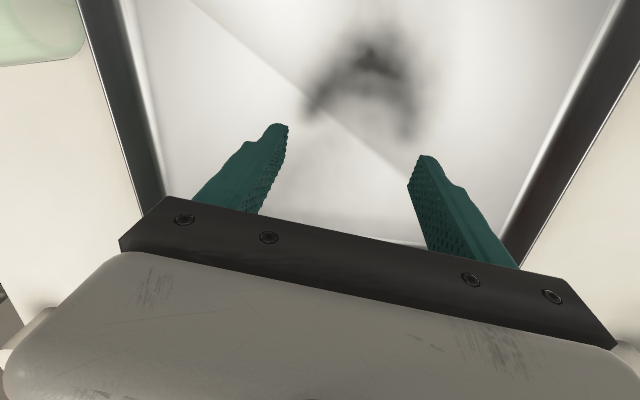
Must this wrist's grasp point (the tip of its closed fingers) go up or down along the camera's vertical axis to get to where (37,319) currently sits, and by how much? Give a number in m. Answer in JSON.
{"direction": "down", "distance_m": 0.181}

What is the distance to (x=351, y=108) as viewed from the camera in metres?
0.214

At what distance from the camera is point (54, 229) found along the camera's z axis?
1.032 ft

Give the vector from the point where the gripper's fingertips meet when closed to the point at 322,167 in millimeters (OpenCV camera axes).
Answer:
(-17, 0, 58)

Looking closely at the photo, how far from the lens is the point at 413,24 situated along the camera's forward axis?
18.3cm

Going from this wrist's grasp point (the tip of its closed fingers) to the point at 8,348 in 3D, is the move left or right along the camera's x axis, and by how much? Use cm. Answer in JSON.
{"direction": "left", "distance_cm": 38.5}

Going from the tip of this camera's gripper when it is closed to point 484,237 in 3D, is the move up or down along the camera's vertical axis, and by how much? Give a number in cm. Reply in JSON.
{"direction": "down", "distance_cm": 4.1}

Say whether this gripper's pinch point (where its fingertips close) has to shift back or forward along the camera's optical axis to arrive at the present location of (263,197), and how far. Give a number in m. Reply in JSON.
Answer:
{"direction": "back", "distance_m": 0.043}

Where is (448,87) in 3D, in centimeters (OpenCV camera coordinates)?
(8.9, -7.8, 20.0)

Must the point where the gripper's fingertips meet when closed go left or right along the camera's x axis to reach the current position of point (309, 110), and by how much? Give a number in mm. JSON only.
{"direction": "left", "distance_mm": 27}

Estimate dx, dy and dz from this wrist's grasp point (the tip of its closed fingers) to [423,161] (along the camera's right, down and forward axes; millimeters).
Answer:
(41, 4, -14)

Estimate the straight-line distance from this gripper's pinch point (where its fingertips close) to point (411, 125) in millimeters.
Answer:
66

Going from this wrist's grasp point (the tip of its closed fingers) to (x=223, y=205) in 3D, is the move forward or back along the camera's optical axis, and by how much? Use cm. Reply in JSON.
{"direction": "back", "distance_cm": 8.8}

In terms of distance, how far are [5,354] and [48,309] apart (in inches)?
2.33

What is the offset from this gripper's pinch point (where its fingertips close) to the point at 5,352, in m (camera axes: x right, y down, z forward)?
(-0.388, 0.206, 0.157)

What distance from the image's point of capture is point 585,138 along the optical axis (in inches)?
7.28

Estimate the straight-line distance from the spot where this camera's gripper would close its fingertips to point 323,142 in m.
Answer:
0.053

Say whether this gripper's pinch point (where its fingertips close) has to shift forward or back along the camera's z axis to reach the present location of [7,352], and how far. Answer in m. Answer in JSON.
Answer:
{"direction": "forward", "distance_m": 0.156}
